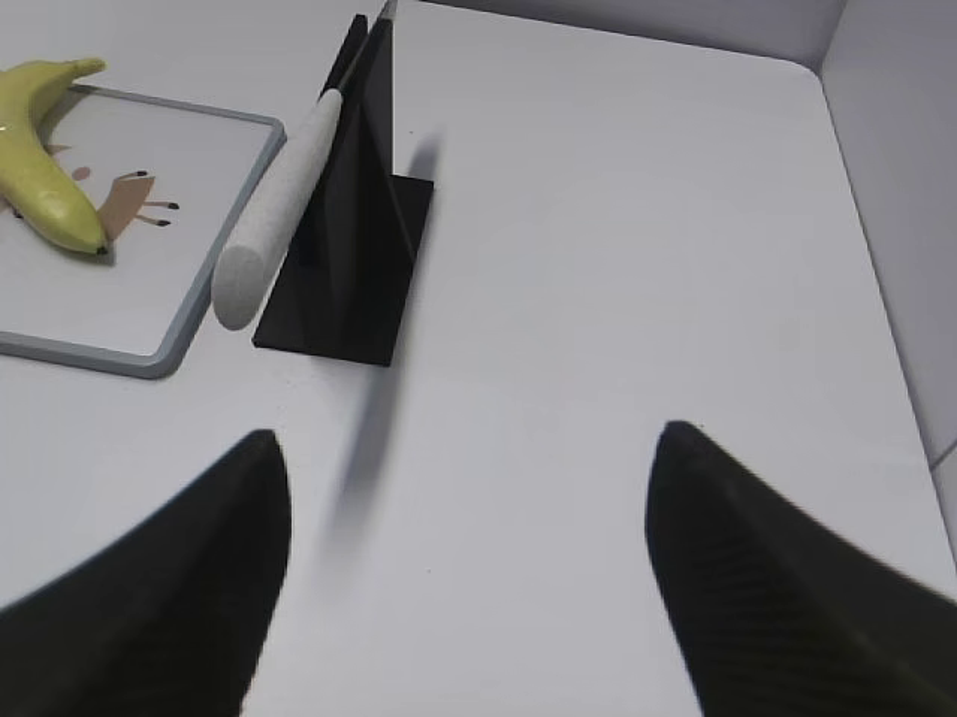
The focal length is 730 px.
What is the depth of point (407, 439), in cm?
38.6
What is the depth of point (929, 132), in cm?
46.3
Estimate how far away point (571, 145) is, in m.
0.55
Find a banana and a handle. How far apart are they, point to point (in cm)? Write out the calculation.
Banana: at (38, 187), depth ≈ 42.0 cm
Handle: at (260, 238), depth ≈ 26.2 cm
Difference across the image ≈ 18.0 cm
Depth difference = 42.0 - 26.2 = 15.8 cm
Distance = sqrt(difference across the image^2 + depth difference^2) = sqrt(18.0^2 + 15.8^2) = 24.0 cm
